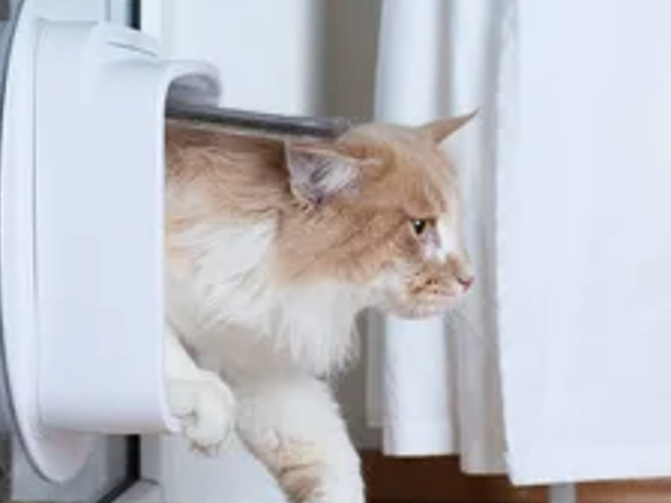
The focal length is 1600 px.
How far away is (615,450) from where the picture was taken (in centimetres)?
163

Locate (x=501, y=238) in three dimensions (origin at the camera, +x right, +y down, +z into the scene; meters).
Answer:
(0.17, -0.01, 1.60)

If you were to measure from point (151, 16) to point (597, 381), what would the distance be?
0.59 meters

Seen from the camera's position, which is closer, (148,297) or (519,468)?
(148,297)

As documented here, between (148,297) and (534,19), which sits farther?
(534,19)

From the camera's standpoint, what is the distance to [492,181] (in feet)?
5.35

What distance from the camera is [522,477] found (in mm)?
1599

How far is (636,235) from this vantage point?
1.64 m

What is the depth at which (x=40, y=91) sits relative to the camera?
1.08 meters

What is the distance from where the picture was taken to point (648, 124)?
164 cm

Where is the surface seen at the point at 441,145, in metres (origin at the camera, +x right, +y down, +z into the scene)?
(0.10, -0.10, 1.46)

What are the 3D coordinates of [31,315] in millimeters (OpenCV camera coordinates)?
(-205, 43, 1072)

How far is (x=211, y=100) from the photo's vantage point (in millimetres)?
1328

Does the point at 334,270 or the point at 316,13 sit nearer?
the point at 334,270

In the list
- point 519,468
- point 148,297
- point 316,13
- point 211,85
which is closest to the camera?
point 148,297

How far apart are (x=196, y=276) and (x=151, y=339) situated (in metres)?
0.10

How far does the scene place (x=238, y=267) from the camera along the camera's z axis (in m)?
1.15

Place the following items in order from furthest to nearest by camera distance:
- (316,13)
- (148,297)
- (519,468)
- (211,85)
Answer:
(316,13), (519,468), (211,85), (148,297)

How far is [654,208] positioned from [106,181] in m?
0.76

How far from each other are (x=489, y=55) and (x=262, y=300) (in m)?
0.57

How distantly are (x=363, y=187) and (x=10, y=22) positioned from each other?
28 cm

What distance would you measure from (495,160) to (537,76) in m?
0.09

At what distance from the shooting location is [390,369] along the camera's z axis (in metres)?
1.66
